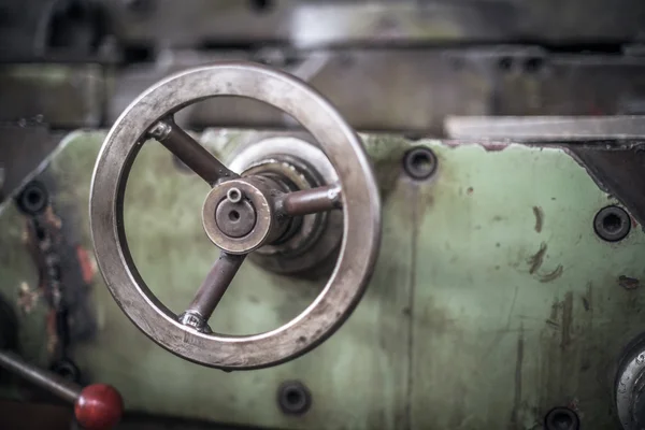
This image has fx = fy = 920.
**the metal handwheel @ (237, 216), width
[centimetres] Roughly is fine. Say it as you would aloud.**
twenty centimetres

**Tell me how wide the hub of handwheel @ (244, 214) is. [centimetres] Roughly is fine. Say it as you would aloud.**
five centimetres

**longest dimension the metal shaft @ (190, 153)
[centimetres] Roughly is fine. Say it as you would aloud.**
six centimetres

